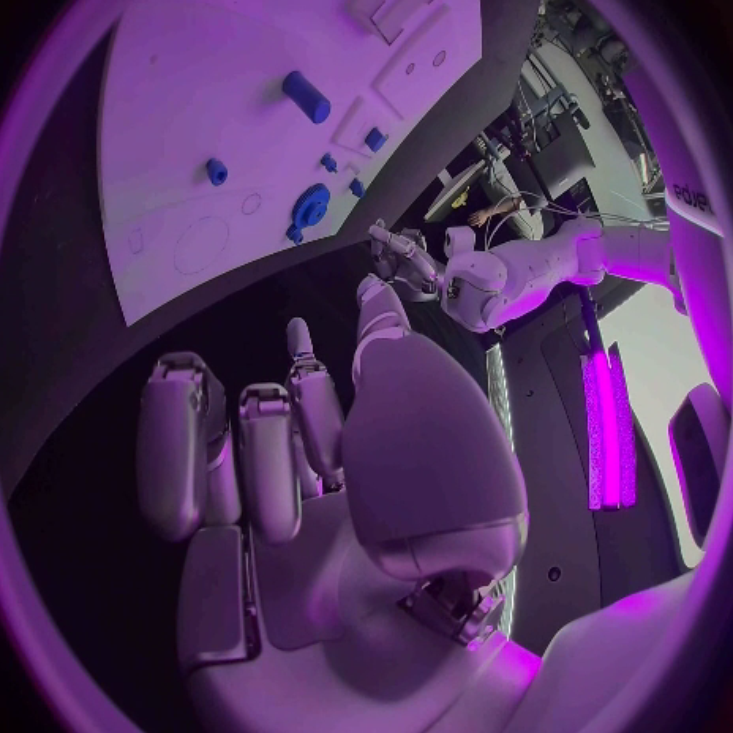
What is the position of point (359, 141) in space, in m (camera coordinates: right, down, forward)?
(-0.006, -0.219, 0.205)

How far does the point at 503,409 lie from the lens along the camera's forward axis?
181.5 cm

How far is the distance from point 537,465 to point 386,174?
1711mm

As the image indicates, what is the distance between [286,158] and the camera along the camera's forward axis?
0.162 metres

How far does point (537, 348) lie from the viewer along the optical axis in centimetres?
189.4

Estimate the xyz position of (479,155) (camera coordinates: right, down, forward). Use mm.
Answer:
(846, -1238, 1156)

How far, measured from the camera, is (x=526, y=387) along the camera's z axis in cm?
171.5

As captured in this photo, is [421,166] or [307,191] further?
[421,166]

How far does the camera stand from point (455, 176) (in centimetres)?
132.7

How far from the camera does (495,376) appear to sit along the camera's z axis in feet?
7.273

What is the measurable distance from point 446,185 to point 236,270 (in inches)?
66.08

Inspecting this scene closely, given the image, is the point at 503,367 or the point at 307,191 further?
the point at 503,367

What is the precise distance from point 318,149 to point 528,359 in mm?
2497

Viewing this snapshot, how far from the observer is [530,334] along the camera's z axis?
2.127 metres

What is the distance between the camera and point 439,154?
42.7cm

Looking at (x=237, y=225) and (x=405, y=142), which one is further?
(x=405, y=142)

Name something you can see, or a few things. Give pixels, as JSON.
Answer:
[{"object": "board", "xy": [190, 130]}]

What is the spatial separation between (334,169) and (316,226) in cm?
13.2
